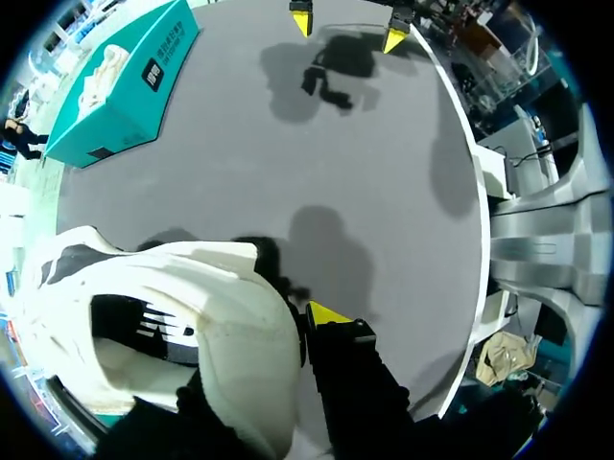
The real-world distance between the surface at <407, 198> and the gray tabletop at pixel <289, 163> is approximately 185 mm.
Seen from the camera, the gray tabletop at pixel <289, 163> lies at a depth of 274 mm.
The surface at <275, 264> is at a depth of 267 mm.
